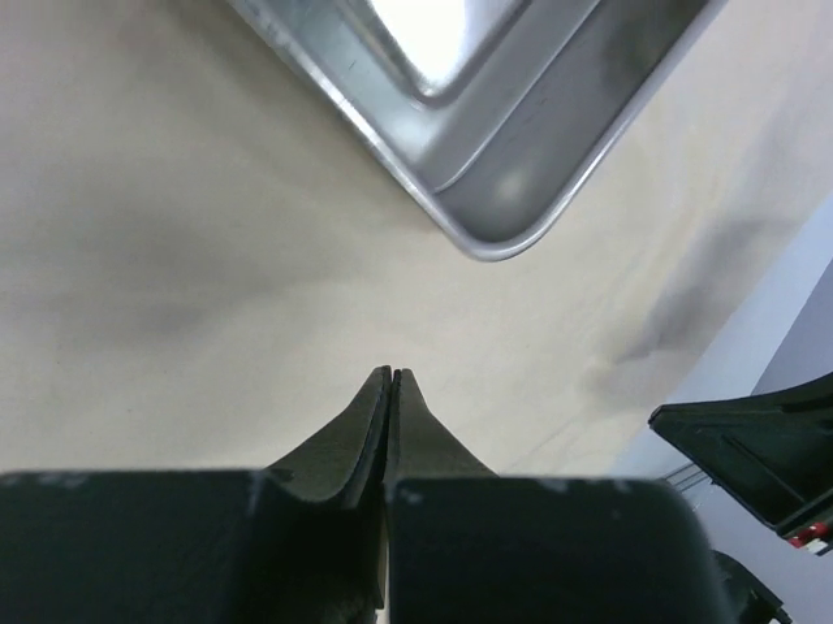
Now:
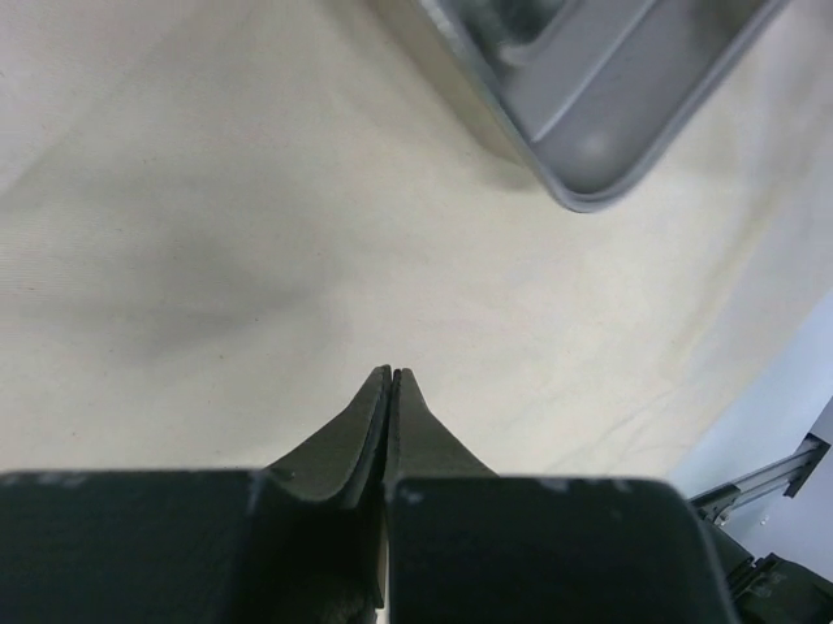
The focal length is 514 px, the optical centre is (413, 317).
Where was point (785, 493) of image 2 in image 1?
[712, 482]
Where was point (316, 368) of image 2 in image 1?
[235, 412]
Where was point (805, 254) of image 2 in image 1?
[719, 269]
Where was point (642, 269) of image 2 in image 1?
[565, 294]
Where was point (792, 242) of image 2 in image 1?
[707, 259]
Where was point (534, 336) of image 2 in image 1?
[460, 363]
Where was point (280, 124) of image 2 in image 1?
[181, 178]
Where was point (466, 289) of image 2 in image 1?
[388, 325]
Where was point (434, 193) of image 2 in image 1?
[349, 236]
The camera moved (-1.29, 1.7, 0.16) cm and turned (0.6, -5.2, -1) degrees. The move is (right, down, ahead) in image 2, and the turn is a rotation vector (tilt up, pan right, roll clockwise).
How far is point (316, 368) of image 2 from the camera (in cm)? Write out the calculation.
Same point in image 1: (235, 412)
Lens distortion: small
Corrected for the turn = (235, 412) rotated by (-0.6, 5.2, 1) degrees = (284, 412)
Parallax in y = 412 - 368 = 44 px
Pixels from centre = 412 - 317 = 95 px
Depth = (focal length * move down - pixels from centre * move ahead) / parallax = (514 * 1.7 - 95 * 0.16) / 44 = (873.8 - 15.2) / 44 = 858.6 / 44 = 19.5 cm
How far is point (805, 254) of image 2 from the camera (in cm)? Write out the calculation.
Same point in image 1: (719, 269)
Lens distortion: small
Corrected for the turn = (719, 269) rotated by (-0.6, 5.2, 1) degrees = (786, 278)
Parallax in y = 278 - 254 = 24 px
Pixels from centre = 278 - 317 = -39 px
Depth = (focal length * move down - pixels from centre * move ahead) / parallax = (514 * 1.7 - (-39) * 0.16) / 24 = (873.8 - (-6.24)) / 24 = 880.04 / 24 = 36.7 cm
